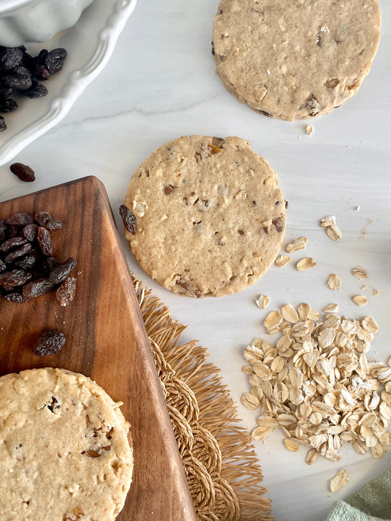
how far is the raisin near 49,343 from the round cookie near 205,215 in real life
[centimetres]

8.4 centimetres.

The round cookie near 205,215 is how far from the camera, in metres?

0.324 metres.

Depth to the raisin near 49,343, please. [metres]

0.299 metres.

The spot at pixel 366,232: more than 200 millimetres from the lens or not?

Yes.

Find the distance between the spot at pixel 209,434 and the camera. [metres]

0.317 metres.

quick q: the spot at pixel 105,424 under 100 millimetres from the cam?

No.

